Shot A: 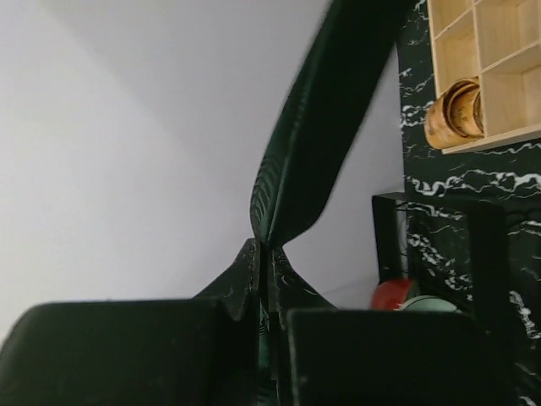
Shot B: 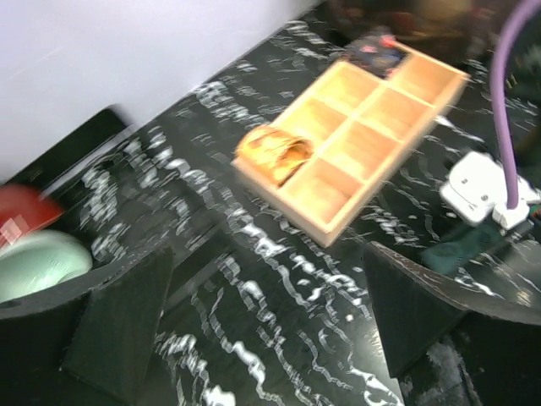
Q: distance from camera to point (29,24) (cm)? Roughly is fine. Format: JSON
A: {"answer_cm": 37}
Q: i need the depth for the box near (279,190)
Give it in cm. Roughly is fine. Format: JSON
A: {"answer_cm": 41}
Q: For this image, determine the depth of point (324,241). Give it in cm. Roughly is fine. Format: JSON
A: {"answer_cm": 41}
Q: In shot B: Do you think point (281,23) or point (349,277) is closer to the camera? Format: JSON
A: {"answer": "point (349,277)"}
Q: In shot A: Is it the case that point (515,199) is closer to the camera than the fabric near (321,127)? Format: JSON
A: {"answer": false}
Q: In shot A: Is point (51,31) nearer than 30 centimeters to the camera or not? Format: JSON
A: {"answer": false}
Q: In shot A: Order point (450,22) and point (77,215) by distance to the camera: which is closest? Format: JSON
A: {"answer": "point (450,22)"}
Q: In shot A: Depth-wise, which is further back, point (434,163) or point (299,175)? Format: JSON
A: {"answer": "point (434,163)"}
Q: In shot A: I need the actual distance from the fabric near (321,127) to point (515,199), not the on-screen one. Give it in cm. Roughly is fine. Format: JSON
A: {"answer_cm": 40}
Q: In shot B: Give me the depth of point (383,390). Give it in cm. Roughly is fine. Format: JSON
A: {"answer_cm": 35}
